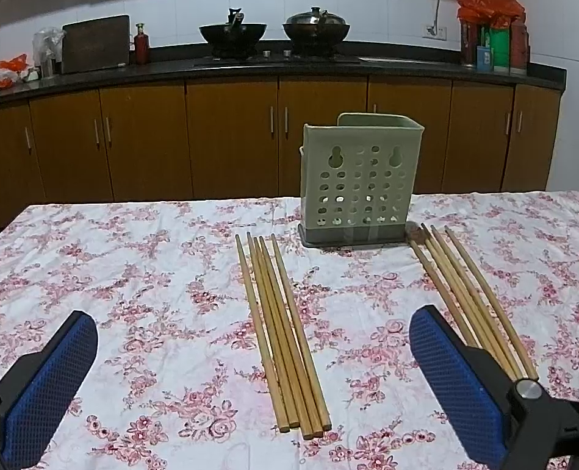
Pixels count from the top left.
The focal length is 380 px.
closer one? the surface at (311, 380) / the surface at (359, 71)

The nearer one is the surface at (311, 380).

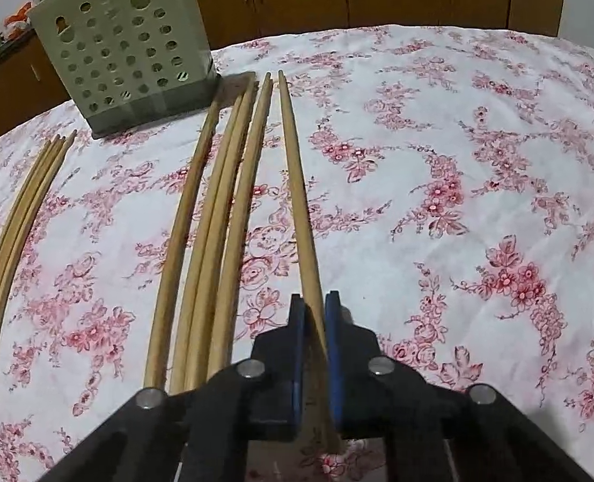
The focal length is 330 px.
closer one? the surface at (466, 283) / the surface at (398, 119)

The nearer one is the surface at (466, 283).

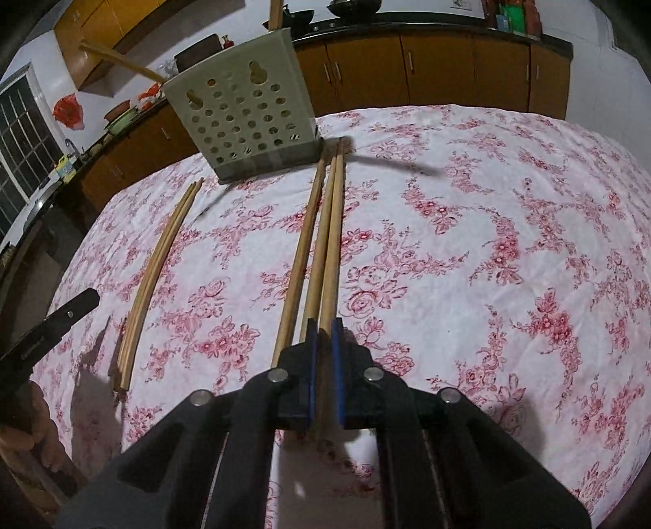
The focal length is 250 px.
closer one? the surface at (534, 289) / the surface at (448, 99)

The nearer one is the surface at (534, 289).

